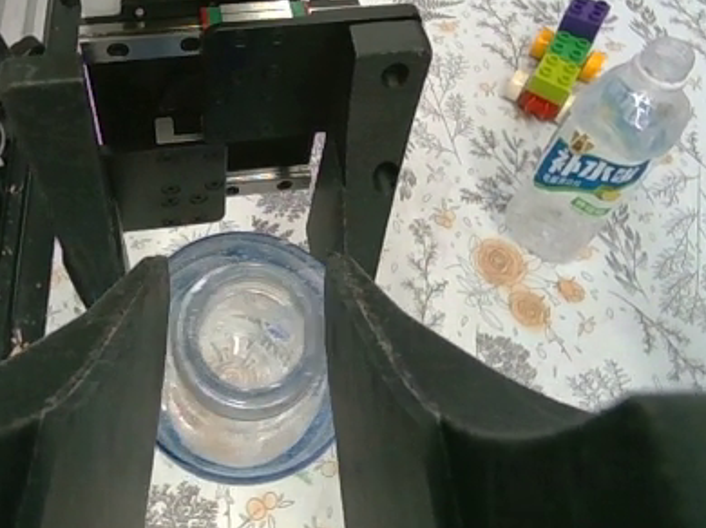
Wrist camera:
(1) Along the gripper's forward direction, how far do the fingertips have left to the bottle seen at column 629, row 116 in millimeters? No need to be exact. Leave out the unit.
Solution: 219
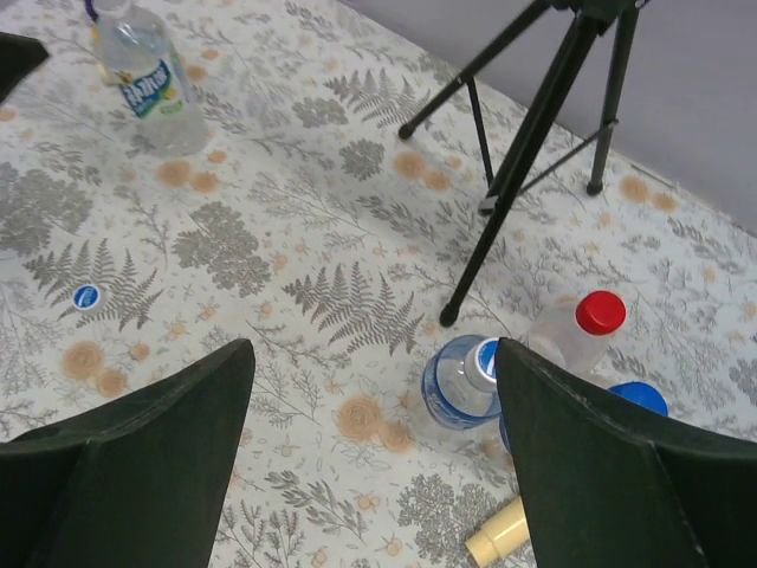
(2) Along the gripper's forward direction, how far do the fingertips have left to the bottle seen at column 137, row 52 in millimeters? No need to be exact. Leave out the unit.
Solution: 371
